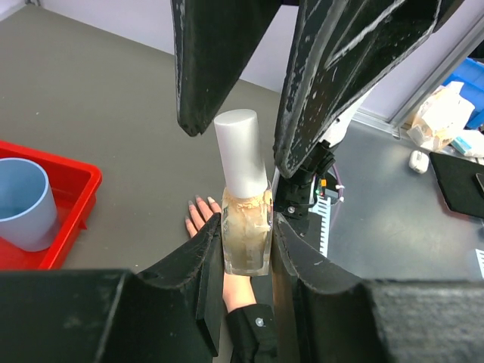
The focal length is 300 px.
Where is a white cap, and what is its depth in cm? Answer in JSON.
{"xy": [240, 155], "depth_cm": 10.3}
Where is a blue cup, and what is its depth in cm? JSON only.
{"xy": [26, 200], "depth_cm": 41.7}
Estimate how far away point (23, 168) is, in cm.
37.0
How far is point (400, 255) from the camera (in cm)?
57.8
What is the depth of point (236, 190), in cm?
11.1
